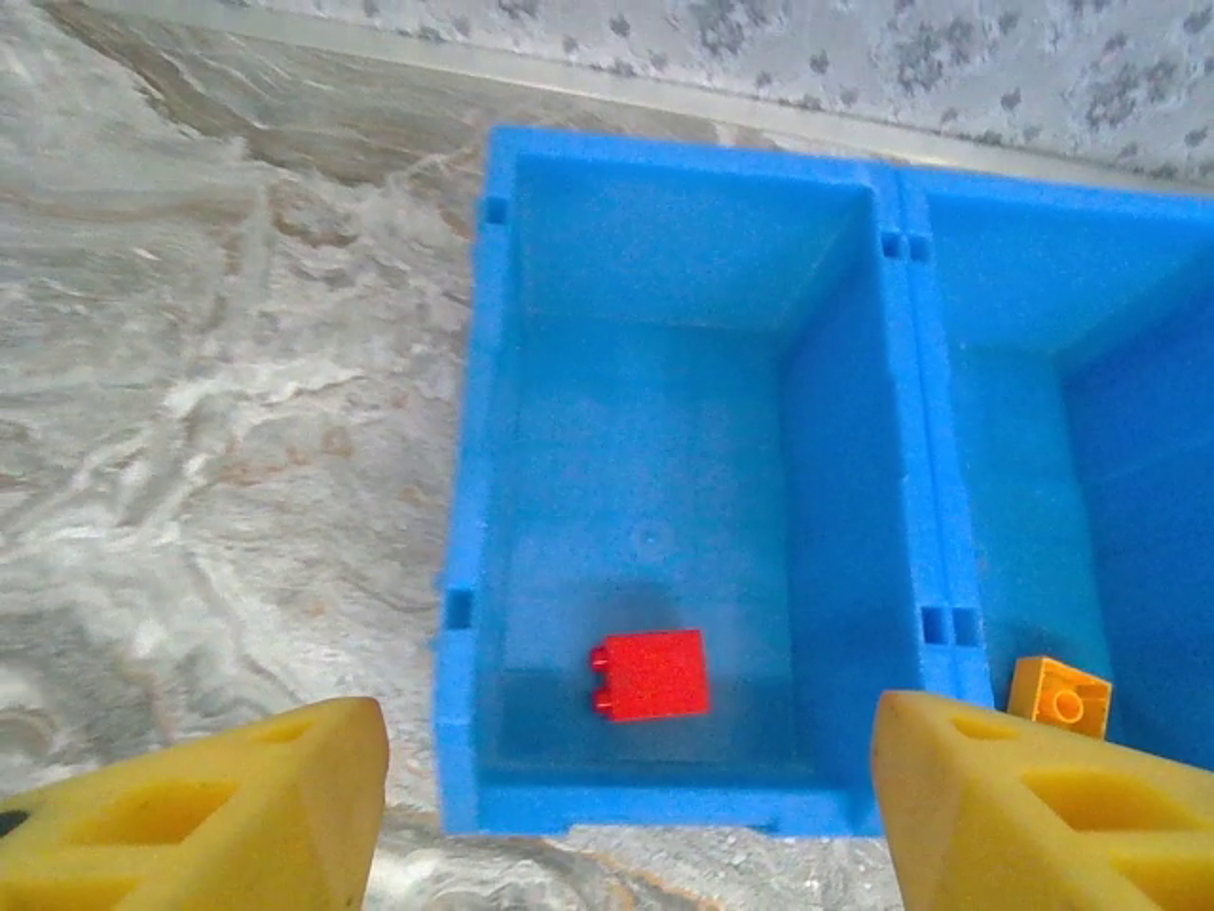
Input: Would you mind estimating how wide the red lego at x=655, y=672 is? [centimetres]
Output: 4.0 centimetres
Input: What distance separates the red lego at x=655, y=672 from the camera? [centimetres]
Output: 28.6 centimetres
